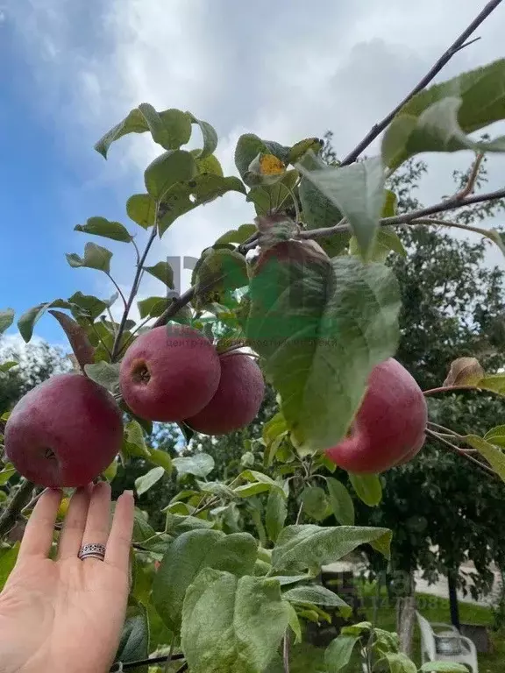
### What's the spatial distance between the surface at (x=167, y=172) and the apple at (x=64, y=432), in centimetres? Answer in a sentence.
The segment joining the surface at (x=167, y=172) and the apple at (x=64, y=432) has a length of 19.4 centimeters.

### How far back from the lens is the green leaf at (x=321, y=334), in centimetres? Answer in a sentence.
Along the camera's viewing axis, the green leaf at (x=321, y=334) is 47.9 centimeters out.

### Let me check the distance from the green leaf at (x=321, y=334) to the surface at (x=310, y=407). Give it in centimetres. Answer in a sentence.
Measured in 3D, the distance from the green leaf at (x=321, y=334) to the surface at (x=310, y=407) is 4.0 centimeters.

